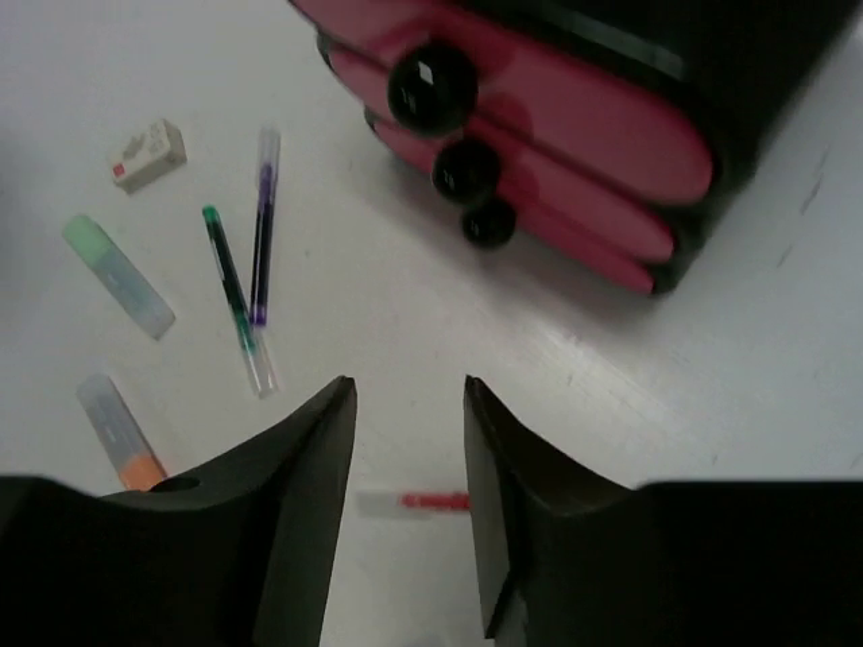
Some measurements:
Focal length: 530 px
fingertip-nearest of the marker at (271, 140), the green pen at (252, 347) = green pen
sensor-to-round black knob at (433, 81) distance (millimetres) = 165
